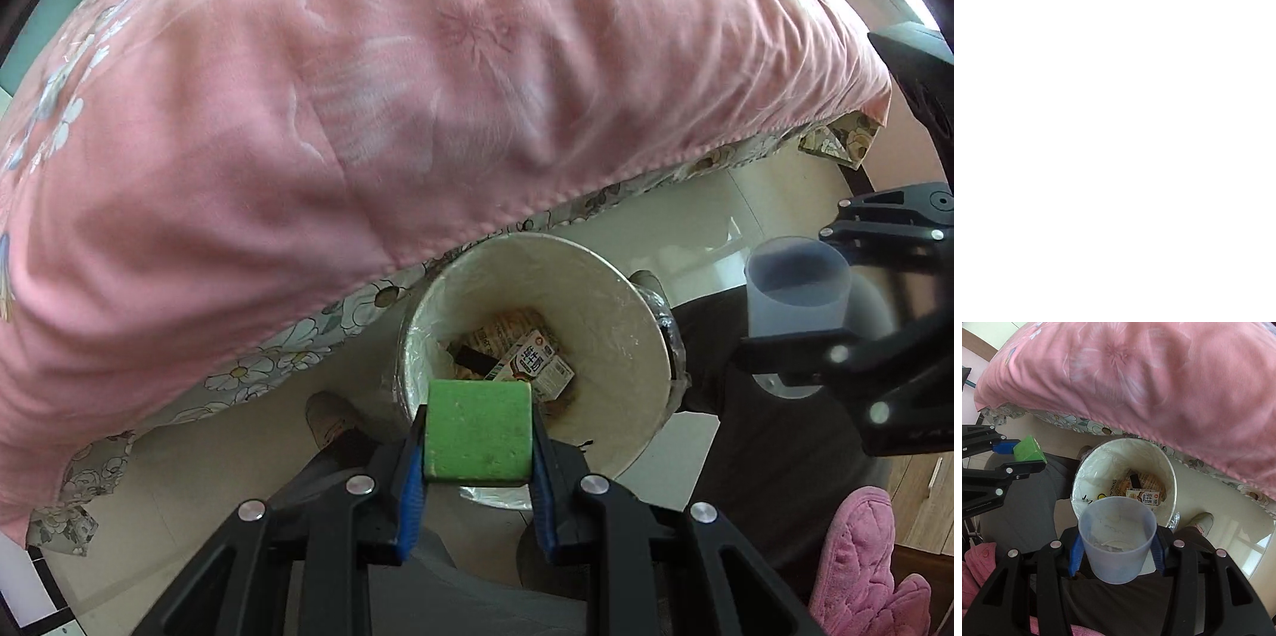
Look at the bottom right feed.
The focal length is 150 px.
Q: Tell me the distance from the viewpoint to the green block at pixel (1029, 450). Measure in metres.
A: 0.139 m or so.
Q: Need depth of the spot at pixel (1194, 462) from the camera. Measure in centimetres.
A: It's 26.3 cm away.
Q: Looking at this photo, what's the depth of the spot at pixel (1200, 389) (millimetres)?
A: Roughly 98 mm from the viewpoint.
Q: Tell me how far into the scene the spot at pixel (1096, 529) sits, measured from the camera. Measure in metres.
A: Somewhere near 0.118 m.
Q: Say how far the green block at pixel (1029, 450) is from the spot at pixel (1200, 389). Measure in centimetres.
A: Estimated: 18.1 cm.
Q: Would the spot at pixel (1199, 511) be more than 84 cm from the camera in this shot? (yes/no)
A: No.
